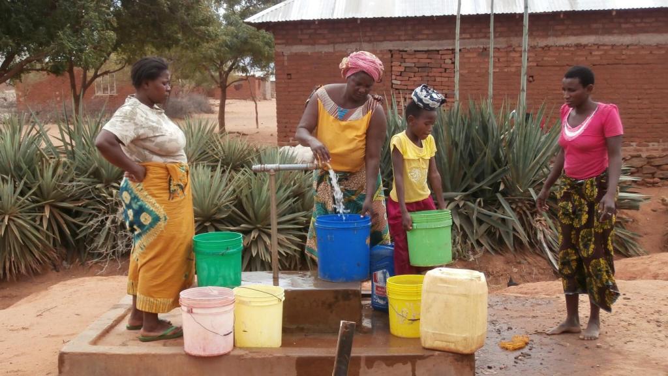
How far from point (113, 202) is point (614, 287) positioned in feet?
17.7

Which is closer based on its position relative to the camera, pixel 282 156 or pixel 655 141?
pixel 282 156

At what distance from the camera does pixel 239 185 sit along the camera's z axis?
7.26 metres

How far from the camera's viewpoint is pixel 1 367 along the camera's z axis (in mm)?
4074

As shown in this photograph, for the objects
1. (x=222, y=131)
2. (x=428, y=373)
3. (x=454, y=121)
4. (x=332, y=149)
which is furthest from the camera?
(x=222, y=131)

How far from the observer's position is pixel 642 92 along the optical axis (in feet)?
37.7

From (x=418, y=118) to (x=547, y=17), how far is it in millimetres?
8356

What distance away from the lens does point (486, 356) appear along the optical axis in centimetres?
411

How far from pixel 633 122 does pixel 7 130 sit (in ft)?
32.4

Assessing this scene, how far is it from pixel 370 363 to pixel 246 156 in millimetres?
5514

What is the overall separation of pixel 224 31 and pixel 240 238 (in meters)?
17.3

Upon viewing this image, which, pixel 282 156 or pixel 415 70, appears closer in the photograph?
pixel 282 156

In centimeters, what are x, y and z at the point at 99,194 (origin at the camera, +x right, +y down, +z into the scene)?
(-265, 7, 750)

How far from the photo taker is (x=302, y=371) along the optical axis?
11.8 ft

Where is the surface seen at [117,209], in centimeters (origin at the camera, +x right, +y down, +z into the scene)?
(-243, 24, 745)

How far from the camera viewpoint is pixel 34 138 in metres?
7.80

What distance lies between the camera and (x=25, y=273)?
700 centimetres

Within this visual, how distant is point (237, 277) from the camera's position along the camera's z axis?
13.2 ft

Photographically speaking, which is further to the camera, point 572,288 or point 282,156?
point 282,156

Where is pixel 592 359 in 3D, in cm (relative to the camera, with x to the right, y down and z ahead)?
(154, 103, 397)

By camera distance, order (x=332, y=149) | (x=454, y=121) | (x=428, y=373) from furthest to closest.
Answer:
(x=454, y=121), (x=332, y=149), (x=428, y=373)

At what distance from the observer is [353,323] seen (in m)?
2.50

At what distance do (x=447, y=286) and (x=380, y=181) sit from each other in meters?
1.08
